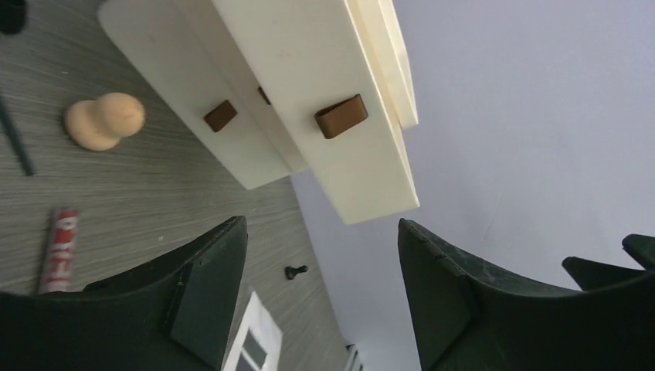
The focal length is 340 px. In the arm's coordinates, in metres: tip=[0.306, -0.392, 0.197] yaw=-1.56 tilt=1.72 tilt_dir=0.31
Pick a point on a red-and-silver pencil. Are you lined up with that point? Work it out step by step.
Red-and-silver pencil: at (58, 267)
Going straight down, the gripper lands at: (39, 336)
Error right in the picture ≈ -0.023 m, ignoring height (the point only appears right of the landing spot because of the viewpoint)
Error up in the picture ≈ 0.030 m
Picture right, in the arm's axes = (cos(yaw), sin(yaw)) = (cos(-1.56), sin(-1.56)) = (0.011, -1.000)
Picture up, in the arm's axes = (-sin(yaw), cos(yaw)) = (1.000, 0.011)
Move = error right × picture right + error up × picture up = -0.023 × (0.011, -1.000) + 0.030 × (1.000, 0.011) = (0.030, 0.023) m
Goal = tip + move = (0.306, -0.392) + (0.030, 0.023) = (0.336, -0.369) m
Distance to move = √(0.030² + 0.023²) = 0.038 m
Lined up (within 0.02 m)? 0.038 ≥ 0.02, so no
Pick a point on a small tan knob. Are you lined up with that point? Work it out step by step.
Small tan knob: at (103, 120)
Going straight down, the gripper lands at: (39, 336)
Error right in the picture ≈ -0.080 m, ignoring height (the point only appears right of the landing spot because of the viewpoint)
Error up in the picture ≈ 0.112 m
Picture right, in the arm's axes = (cos(yaw), sin(yaw)) = (cos(-1.56), sin(-1.56)) = (0.011, -1.000)
Picture up, in the arm's axes = (-sin(yaw), cos(yaw)) = (1.000, 0.011)
Move = error right × picture right + error up × picture up = -0.080 × (0.011, -1.000) + 0.112 × (1.000, 0.011) = (0.111, 0.081) m
Goal = tip + move = (0.306, -0.392) + (0.111, 0.081) = (0.417, -0.311) m
Distance to move = √(0.111² + 0.081²) = 0.137 m
Lined up (within 0.02 m)? 0.137 ≥ 0.02, so no
